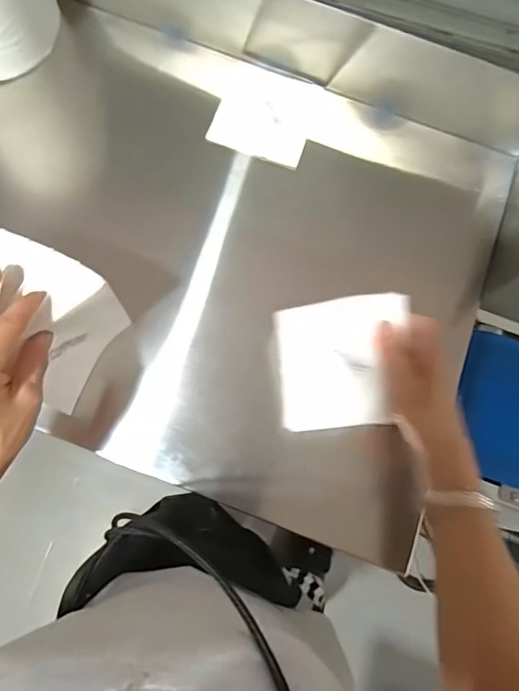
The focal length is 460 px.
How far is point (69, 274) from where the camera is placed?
1.230 ft

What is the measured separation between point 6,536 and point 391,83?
4.281 feet

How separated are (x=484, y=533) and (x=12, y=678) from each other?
31.9 cm

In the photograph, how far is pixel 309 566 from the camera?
118.5 centimetres

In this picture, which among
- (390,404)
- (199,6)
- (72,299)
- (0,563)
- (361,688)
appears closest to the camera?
(72,299)

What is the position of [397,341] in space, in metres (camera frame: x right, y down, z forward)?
(0.125, -0.004, 0.417)

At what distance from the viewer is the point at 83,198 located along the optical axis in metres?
0.73

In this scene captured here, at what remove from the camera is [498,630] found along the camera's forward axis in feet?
1.06

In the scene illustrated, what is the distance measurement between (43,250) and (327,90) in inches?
15.99

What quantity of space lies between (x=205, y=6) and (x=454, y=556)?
659 millimetres

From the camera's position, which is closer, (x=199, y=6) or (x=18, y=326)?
(x=18, y=326)

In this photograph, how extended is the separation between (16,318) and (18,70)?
0.40 metres

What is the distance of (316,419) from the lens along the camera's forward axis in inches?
17.02

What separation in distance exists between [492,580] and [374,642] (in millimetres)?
899

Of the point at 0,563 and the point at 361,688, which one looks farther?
the point at 0,563

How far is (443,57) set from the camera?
0.53 metres

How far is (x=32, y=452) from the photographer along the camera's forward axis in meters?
1.22

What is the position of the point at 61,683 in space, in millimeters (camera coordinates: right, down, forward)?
(-92, 157, 214)

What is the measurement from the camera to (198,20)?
1.922ft

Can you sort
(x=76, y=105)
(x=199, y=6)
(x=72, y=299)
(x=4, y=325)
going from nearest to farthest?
(x=4, y=325) < (x=72, y=299) < (x=199, y=6) < (x=76, y=105)

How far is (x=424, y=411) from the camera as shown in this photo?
1.321 feet

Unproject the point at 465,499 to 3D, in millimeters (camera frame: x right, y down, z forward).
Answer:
(164, 123, 367)

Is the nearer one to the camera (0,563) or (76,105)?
(76,105)
